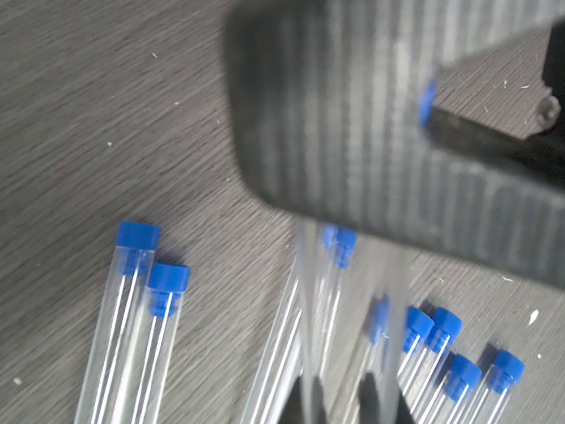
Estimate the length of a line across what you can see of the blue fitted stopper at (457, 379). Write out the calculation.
Actual size ≈ 2.2 cm
Edge pixels: (446, 394), (472, 362)
Apparent size = √((472 - 446)² + (394 - 362)²) = 41 px
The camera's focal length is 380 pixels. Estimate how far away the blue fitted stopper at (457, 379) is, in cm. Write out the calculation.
Distance from the camera = focal length × actual size / apparent size = 380 × 2.2 / 41 = 20.4 cm
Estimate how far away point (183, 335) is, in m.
0.171
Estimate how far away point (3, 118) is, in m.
0.158
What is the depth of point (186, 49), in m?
0.187
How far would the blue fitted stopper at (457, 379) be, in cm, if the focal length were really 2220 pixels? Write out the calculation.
Distance from the camera = focal length × actual size / apparent size = 2220 × 2.2 / 41 = 119.1 cm
